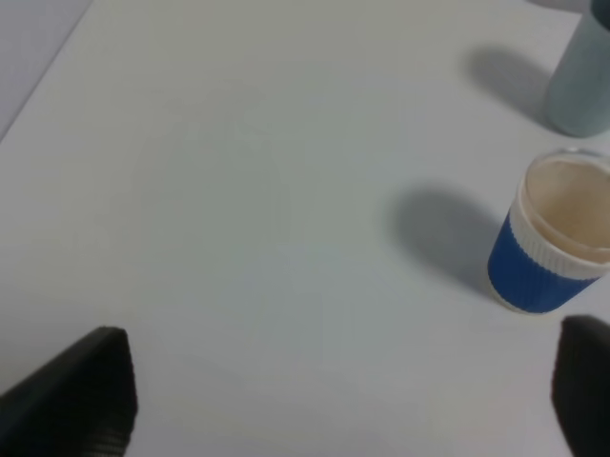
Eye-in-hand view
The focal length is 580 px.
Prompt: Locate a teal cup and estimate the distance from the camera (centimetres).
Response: (581, 76), 49.3 cm

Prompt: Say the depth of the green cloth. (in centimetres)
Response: I can't tell, because I don't see any green cloth.

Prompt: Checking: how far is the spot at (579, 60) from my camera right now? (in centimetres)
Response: Somewhere near 48.7 cm.

